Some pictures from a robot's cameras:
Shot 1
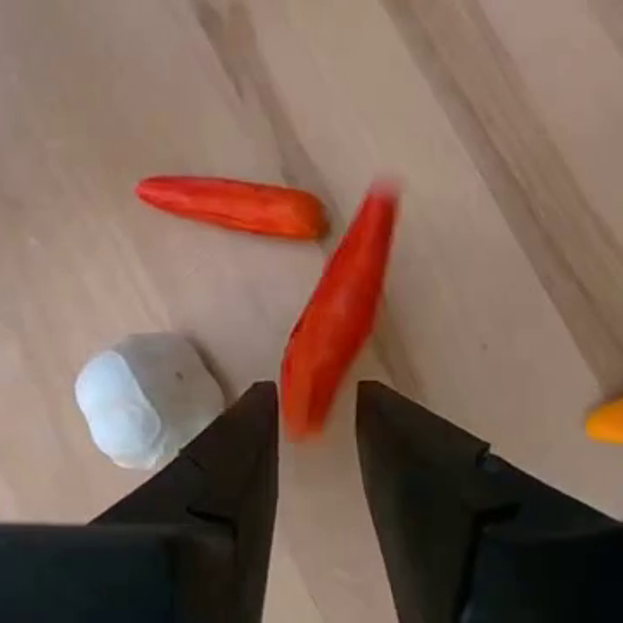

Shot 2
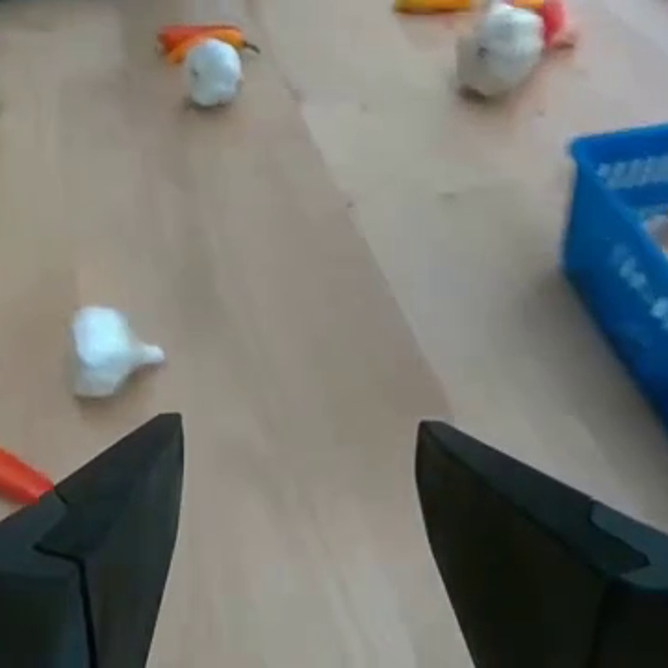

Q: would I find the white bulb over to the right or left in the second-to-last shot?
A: Left.
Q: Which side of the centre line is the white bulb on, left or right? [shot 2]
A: Left.
